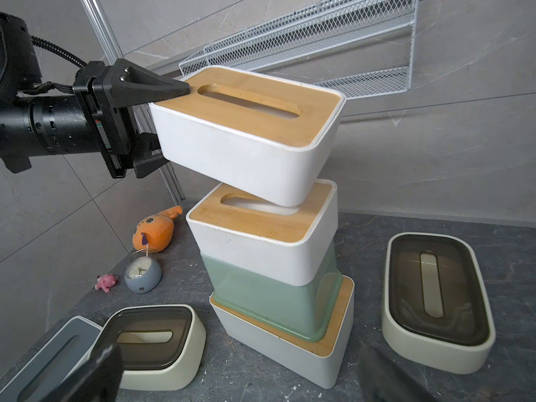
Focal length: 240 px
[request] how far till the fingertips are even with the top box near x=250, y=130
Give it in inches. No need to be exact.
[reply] 6
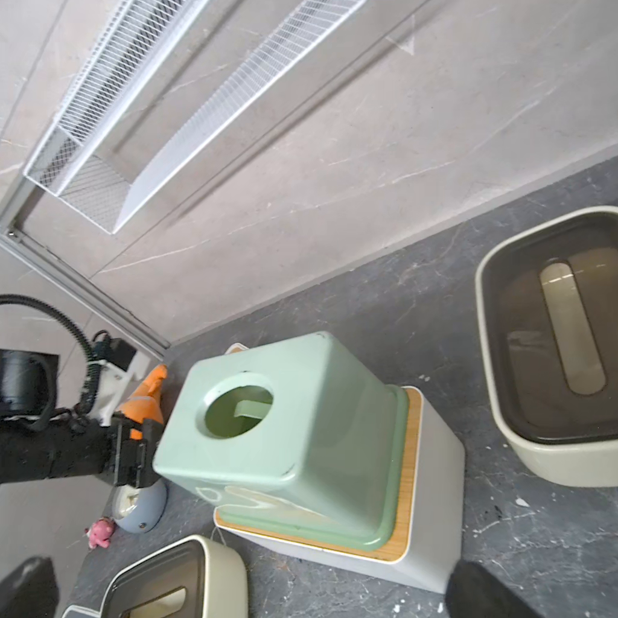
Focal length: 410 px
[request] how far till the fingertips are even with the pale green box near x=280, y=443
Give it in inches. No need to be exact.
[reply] 6
